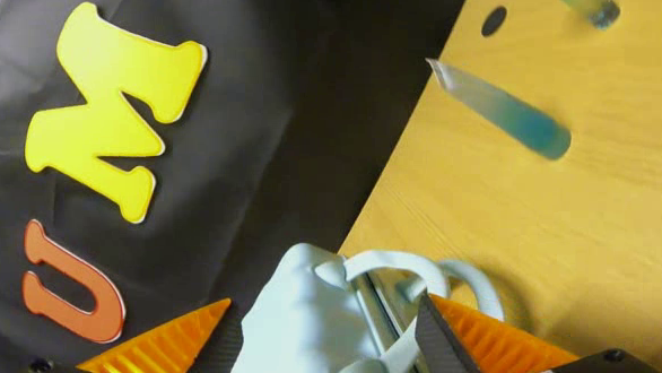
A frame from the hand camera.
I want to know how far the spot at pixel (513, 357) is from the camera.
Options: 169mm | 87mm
87mm
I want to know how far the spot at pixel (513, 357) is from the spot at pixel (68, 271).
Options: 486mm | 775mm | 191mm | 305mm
775mm
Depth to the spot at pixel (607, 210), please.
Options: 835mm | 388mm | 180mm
180mm
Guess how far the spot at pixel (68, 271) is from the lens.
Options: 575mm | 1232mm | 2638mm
575mm
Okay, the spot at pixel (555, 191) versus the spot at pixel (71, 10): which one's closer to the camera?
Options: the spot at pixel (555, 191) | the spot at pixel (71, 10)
the spot at pixel (555, 191)
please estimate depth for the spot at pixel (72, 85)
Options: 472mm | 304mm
472mm
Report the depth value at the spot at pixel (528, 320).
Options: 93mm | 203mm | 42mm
203mm
